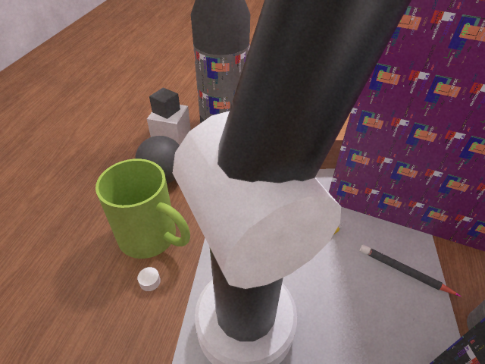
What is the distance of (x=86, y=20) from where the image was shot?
2.915ft

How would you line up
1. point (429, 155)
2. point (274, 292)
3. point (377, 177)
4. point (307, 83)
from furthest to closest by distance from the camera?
point (377, 177) > point (429, 155) > point (274, 292) > point (307, 83)

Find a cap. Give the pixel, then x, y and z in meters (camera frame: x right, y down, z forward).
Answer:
[148, 279], at (-0.101, 0.105, 0.384)

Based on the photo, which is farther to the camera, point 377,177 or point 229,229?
point 377,177

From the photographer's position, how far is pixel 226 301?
271 mm

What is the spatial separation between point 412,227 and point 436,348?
0.147 m

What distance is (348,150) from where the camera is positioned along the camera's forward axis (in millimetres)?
408

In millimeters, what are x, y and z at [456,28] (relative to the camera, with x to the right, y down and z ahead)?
(173, -124, 287)

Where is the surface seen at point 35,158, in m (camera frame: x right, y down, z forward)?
(-0.311, -0.036, 0.534)

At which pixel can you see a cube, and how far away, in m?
(164, 102), 0.505 m

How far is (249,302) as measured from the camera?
26.1 centimetres

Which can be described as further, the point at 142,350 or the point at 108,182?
the point at 108,182

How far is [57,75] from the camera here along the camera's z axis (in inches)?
27.66

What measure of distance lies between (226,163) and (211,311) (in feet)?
0.660

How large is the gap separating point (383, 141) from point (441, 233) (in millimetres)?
150

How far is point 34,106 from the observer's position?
627 millimetres

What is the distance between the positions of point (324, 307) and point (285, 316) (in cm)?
6.4

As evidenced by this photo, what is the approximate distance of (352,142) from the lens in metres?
0.399

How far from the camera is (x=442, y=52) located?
0.303 m
